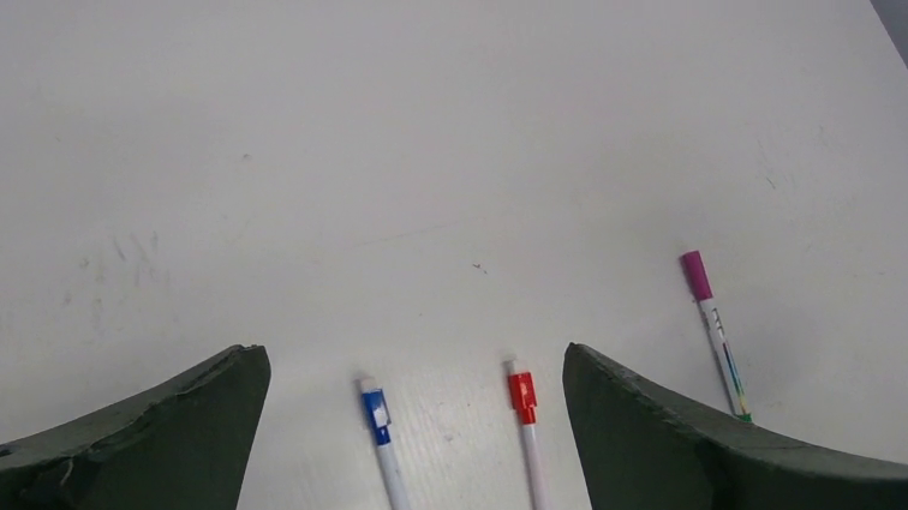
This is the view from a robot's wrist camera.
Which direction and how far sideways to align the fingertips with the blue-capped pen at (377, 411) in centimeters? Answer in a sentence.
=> Lining my fingers up with the blue-capped pen at (377, 411) takes a sideways move of 2.3 centimetres to the left.
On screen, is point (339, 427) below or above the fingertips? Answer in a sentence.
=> In the photo, point (339, 427) is below the fingertips.
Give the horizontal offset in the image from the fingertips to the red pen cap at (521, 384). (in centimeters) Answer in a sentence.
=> For the fingers to line up with the red pen cap at (521, 384), the hand should shift 7.0 centimetres to the right.
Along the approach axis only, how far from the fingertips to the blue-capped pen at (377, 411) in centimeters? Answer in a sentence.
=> For the fingertips to be even with the blue-capped pen at (377, 411), the arm must advance 6.5 centimetres.
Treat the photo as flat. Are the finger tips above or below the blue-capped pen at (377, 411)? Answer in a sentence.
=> The finger tips appear above the blue-capped pen at (377, 411) in the photo.
